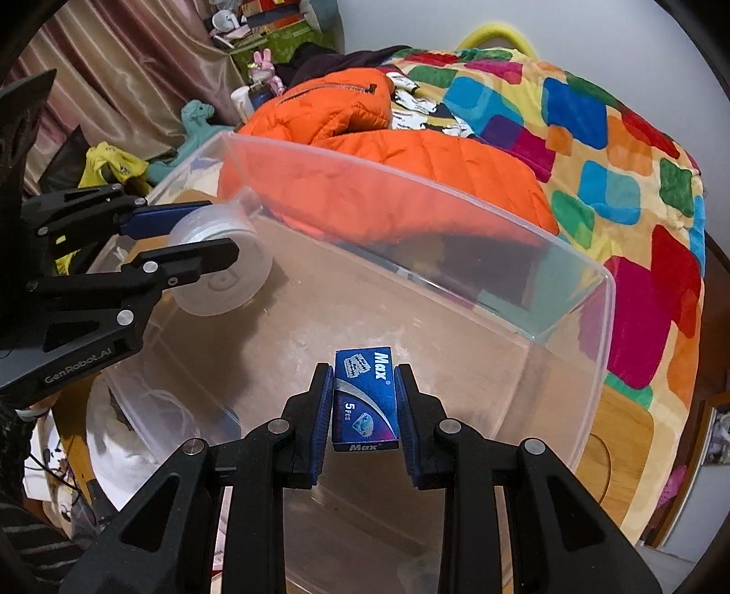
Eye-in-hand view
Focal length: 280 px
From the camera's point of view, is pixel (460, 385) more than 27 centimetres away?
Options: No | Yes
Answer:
No
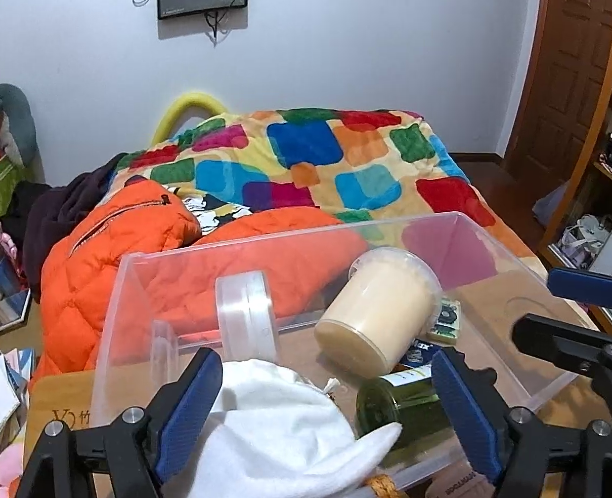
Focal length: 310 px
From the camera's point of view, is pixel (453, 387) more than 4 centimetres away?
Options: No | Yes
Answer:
Yes
